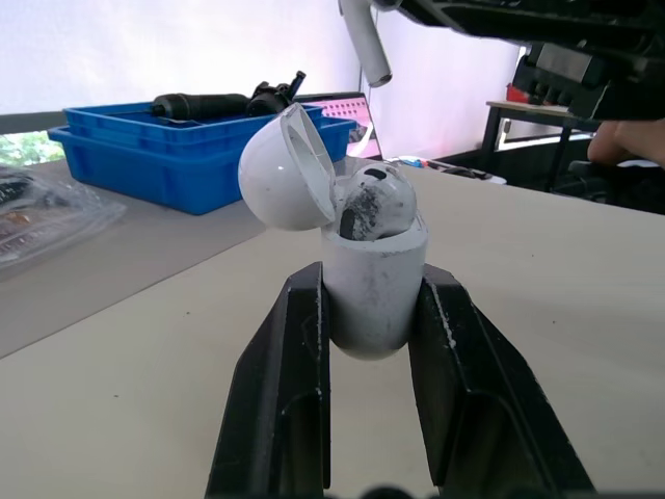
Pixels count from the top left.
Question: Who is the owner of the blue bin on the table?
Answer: The photo cannot tell.

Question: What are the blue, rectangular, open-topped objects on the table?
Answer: Stacked plastic bins.

Question: Along the viewing direction, how far away is the spot at 90,267? No need to be exact.
Answer: 30 cm.

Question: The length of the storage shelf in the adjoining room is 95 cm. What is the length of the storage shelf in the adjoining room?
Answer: The storage shelf in the adjoining room is 95 cm long.

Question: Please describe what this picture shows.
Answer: A black gripper holds a small, open white case above a pale table, with blue plastic bins, a clear plastic bag and other equipment in the background.

